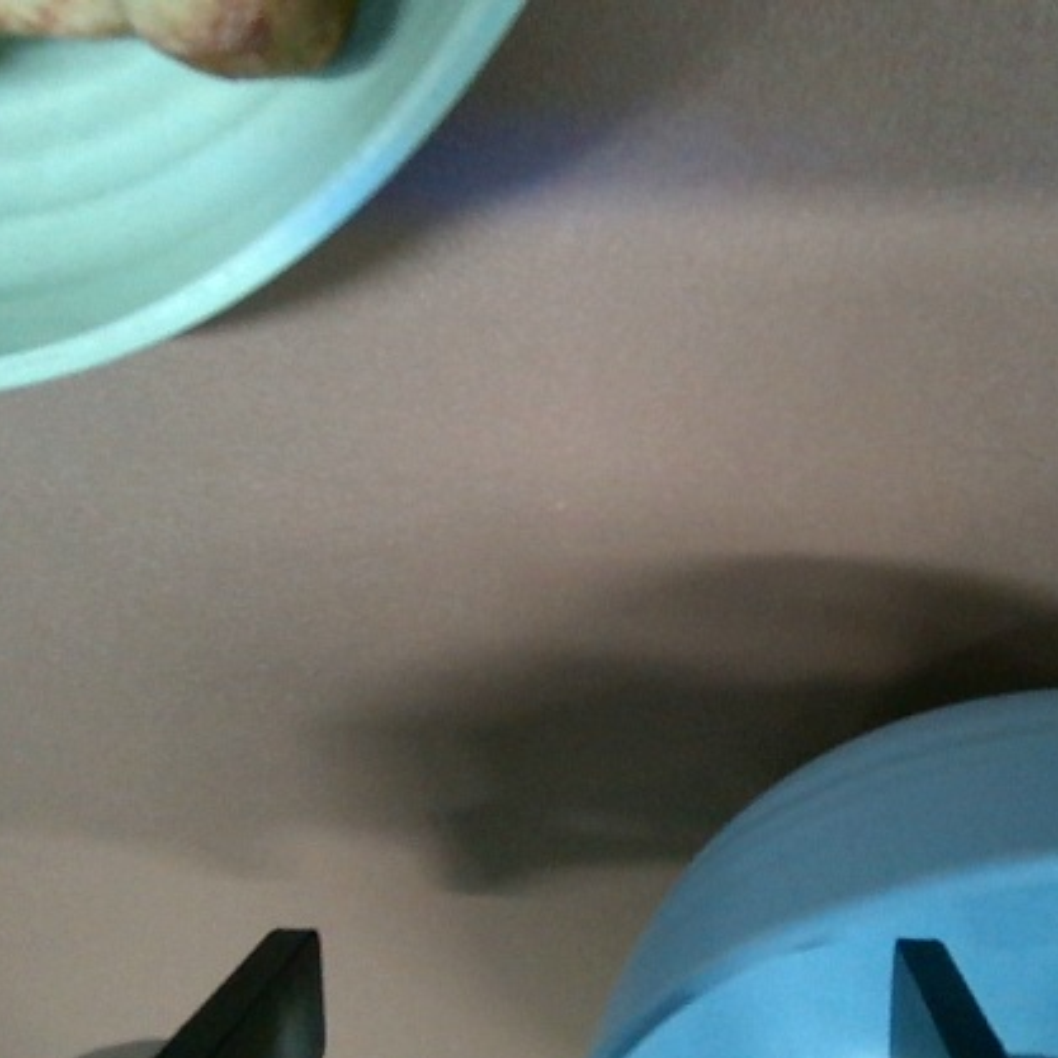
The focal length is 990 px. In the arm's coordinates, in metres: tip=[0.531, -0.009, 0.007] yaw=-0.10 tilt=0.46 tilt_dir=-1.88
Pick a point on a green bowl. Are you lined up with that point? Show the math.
Green bowl: pixel (67, 201)
Going straight down, the gripper lands at: (621, 919)
Gap right in the picture: about -0.054 m
Gap up in the picture: about 0.123 m
Picture right, in the arm's axes = (cos(yaw), sin(yaw)) = (cos(-0.10), sin(-0.10)) = (0.995, -0.100)
Picture up, in the arm's axes = (-sin(yaw), cos(yaw)) = (0.100, 0.995)
Move = gap right * picture right + gap up * picture up = -0.054 * (0.995, -0.100) + 0.123 * (0.100, 0.995) = (-0.041, 0.128) m
New position = tip + move = (0.531, -0.009) + (-0.041, 0.128) = (0.490, 0.119) m
Length of the move = sqrt((-0.041)^2 + 0.128^2) = 0.134 m
Lined up (within 0.02 m)? 0.134 >= 0.02, so no
